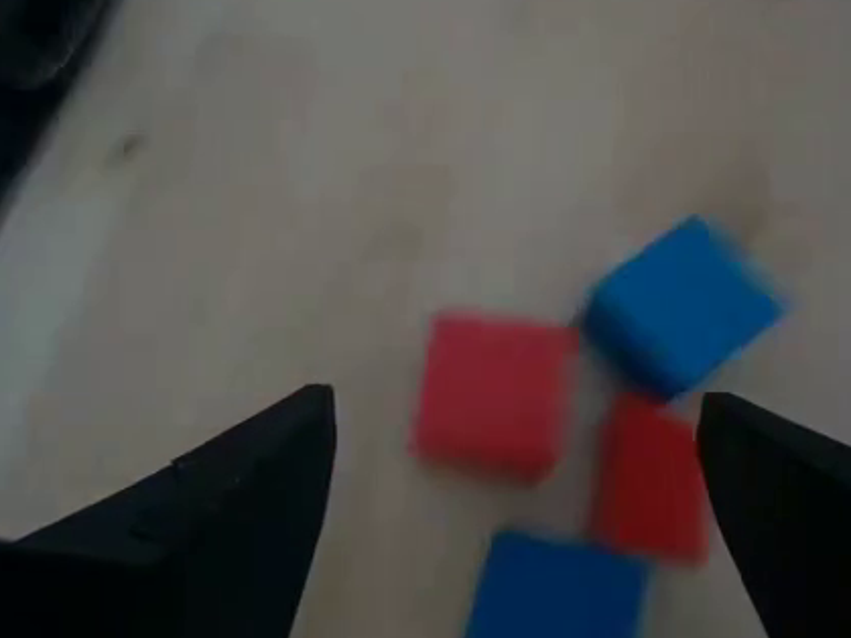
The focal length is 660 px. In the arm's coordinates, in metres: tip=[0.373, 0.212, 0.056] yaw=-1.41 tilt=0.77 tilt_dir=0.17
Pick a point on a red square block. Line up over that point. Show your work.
Red square block: pixel (492, 413)
Where the gripper would land: (508, 446)
Gap right in the picture ≈ -0.003 m
Gap up in the picture ≈ 0.007 m
Picture right, in the arm's axes = (cos(yaw), sin(yaw)) = (cos(-1.41), sin(-1.41)) = (0.160, -0.987)
Picture up, in the arm's axes = (-sin(yaw), cos(yaw)) = (0.987, 0.160)
Move = gap right × picture right + gap up × picture up = -0.003 × (0.160, -0.987) + 0.007 × (0.987, 0.160) = (0.006, 0.004) m
Target = tip + move = (0.373, 0.212) + (0.006, 0.004) = (0.379, 0.216) m
Distance to move = √(0.006² + 0.004²) = 0.007 m
Already lined up (within 0.02 m)? 0.007 < 0.02, so yes
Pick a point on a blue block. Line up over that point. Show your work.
Blue block: pixel (559, 590)
Where the gripper would land: (508, 446)
Gap right in the picture ≈ 0.011 m
Gap up in the picture ≈ -0.026 m
Picture right, in the arm's axes = (cos(yaw), sin(yaw)) = (cos(-1.41), sin(-1.41)) = (0.160, -0.987)
Picture up, in the arm's axes = (-sin(yaw), cos(yaw)) = (0.987, 0.160)
Move = gap right × picture right + gap up × picture up = 0.011 × (0.160, -0.987) + (-0.026) × (0.987, 0.160) = (-0.024, -0.015) m
Target = tip + move = (0.373, 0.212) + (-0.024, -0.015) = (0.349, 0.197) m
Distance to move = √((-0.024)² + (-0.015)²) = 0.028 m
Already lined up (within 0.02 m)? 0.028 ≥ 0.02, so no
